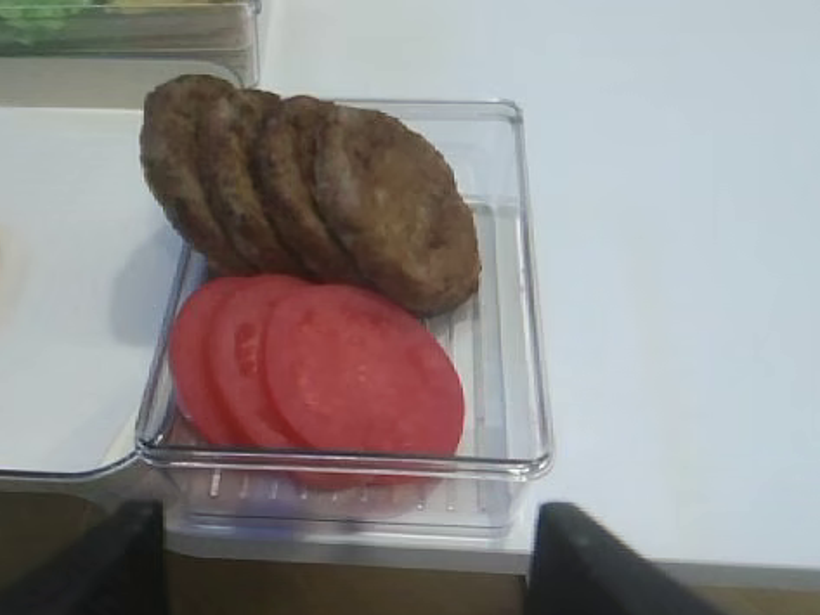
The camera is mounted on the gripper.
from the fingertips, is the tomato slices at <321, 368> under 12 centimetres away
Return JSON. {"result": false}
